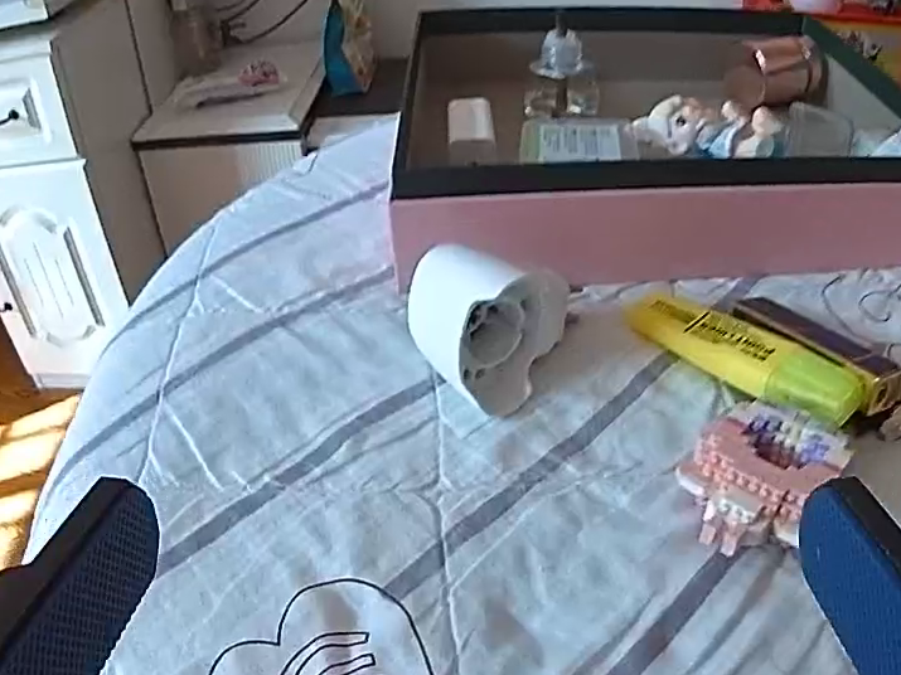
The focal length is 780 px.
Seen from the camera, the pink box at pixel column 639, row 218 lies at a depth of 31.8 cm.
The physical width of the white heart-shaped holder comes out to 5.3 cm.
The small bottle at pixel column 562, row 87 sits 45.0 cm from the camera.
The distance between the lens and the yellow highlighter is 25.6 cm.
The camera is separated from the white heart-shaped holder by 28.3 cm.
